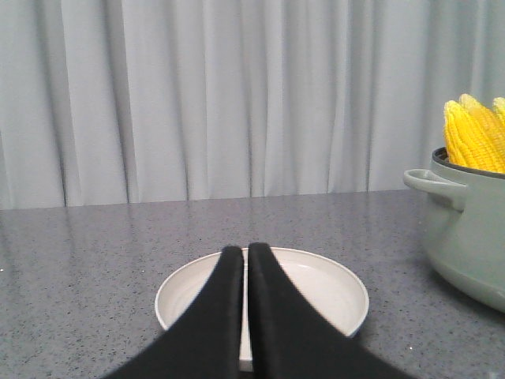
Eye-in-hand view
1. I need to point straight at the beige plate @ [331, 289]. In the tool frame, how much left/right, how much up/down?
It's 9.1 cm right and 18.0 cm down.
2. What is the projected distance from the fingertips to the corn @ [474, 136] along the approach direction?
It's 29.4 cm.
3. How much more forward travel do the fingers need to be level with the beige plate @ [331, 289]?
Something like 21.8 cm.
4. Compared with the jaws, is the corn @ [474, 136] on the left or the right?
The answer is right.
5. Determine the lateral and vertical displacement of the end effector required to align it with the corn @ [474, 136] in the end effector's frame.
Move the gripper 24.6 cm right and 4.5 cm down.
